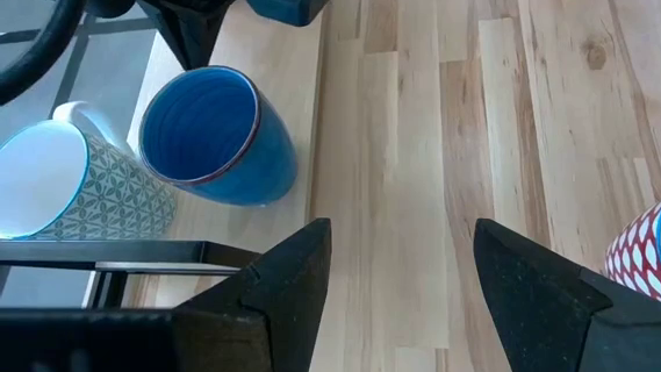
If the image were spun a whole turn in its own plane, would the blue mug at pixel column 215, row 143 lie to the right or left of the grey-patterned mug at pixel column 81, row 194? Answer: Right
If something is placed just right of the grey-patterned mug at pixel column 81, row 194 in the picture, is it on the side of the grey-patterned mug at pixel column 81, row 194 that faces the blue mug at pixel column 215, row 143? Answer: Yes
